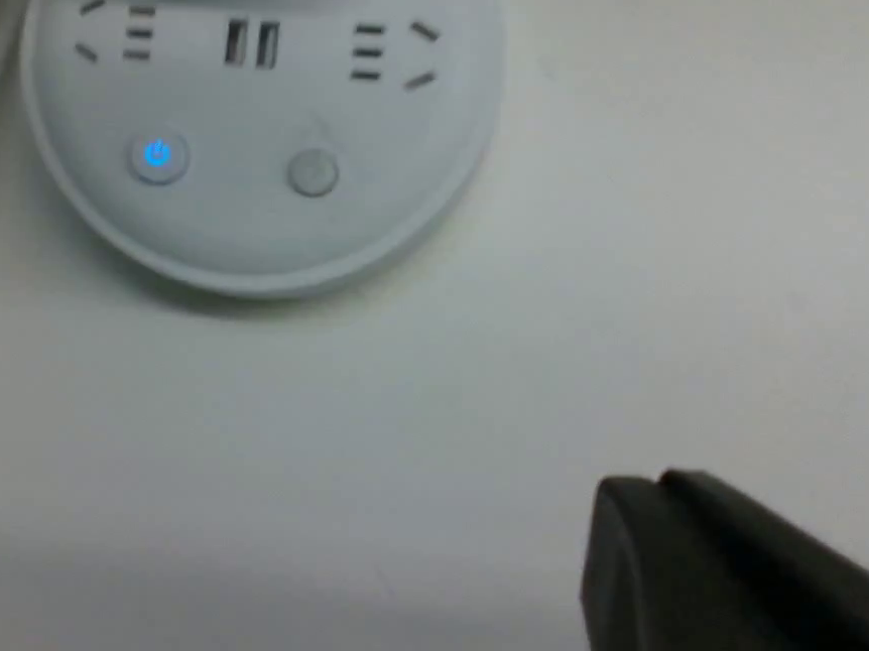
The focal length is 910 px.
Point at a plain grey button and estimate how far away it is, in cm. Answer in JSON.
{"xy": [313, 171], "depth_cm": 24.0}
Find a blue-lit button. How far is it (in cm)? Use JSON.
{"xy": [157, 156], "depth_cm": 24.4}
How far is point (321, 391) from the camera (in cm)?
26.6
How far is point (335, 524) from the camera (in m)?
0.262
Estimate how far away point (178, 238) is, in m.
0.244
